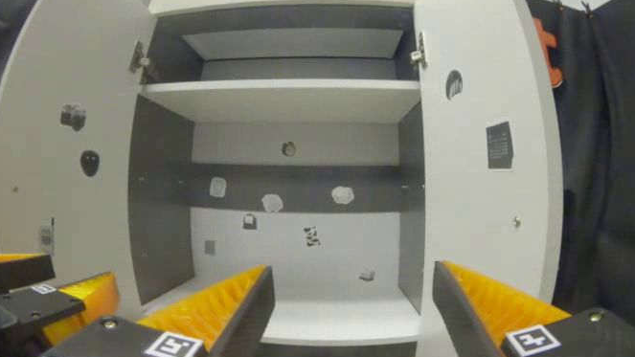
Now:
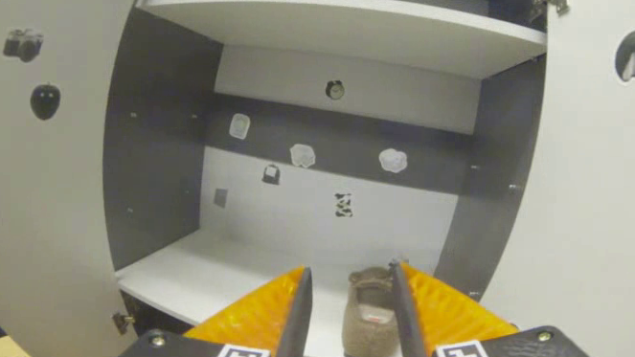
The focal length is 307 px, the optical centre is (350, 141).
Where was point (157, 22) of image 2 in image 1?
[152, 105]
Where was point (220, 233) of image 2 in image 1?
[214, 278]
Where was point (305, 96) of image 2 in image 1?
[266, 157]
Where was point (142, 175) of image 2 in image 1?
[151, 227]
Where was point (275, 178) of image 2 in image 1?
[253, 224]
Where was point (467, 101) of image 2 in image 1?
[390, 141]
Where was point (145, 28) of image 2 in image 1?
[145, 110]
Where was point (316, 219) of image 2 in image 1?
[292, 251]
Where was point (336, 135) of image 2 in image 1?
[296, 183]
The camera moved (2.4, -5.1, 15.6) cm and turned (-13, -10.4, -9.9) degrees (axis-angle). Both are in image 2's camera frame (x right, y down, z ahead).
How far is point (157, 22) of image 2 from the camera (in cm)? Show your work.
Match in image 1: (152, 105)
Lens distortion: too large to triangulate
Estimated depth ≈ 34.2 cm
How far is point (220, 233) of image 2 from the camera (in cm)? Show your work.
Match in image 1: (214, 278)
Lens distortion: too large to triangulate
Estimated depth ≈ 58.1 cm
